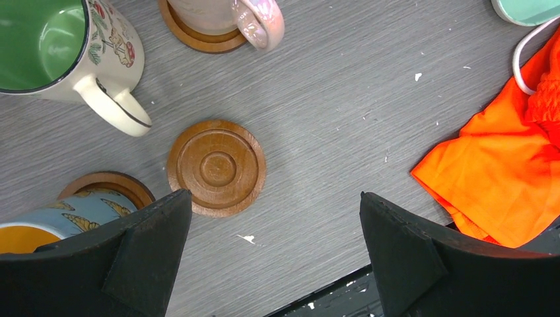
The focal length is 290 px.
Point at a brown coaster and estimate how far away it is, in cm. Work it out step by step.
Position in the image: (216, 164)
Edges: (183, 132), (251, 203)
Size in the image = √((251 - 183)² + (203 - 132)²) = 98 px
Actual size ≈ 10.8 cm
Depth = focal length × actual size / size in the image = 290 × 10.8 / 98 = 32.0 cm
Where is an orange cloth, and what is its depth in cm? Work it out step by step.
Position in the image: (489, 173)
Edges: (454, 221), (548, 135)
Size in the image = √((548 - 454)² + (221 - 135)²) = 127 px
Actual size ≈ 15.6 cm
Depth = focal length × actual size / size in the image = 290 × 15.6 / 127 = 35.6 cm
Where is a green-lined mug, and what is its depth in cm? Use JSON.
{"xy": [69, 28], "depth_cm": 28.0}
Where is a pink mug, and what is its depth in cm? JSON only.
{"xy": [212, 16], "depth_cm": 24.5}
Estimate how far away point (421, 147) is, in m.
0.35
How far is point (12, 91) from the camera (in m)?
0.19
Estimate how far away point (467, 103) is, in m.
0.35
